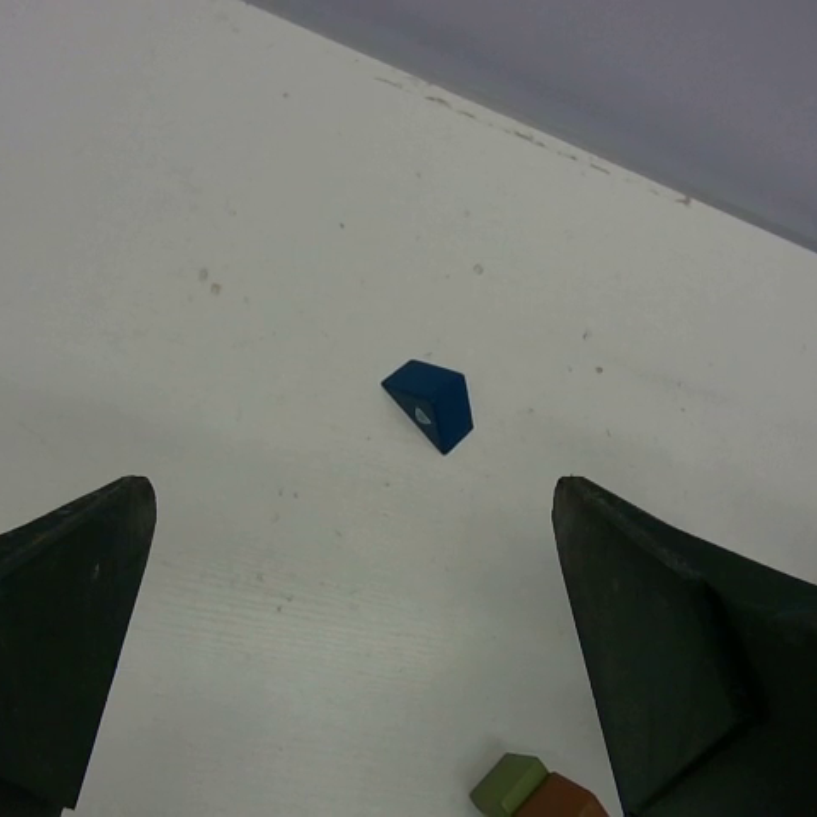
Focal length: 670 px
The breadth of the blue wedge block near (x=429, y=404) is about 3.9 centimetres.
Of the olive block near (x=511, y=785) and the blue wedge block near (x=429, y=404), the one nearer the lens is the olive block.
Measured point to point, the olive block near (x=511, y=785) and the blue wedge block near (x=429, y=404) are 19.4 centimetres apart.
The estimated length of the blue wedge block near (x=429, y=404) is 5.6 centimetres.
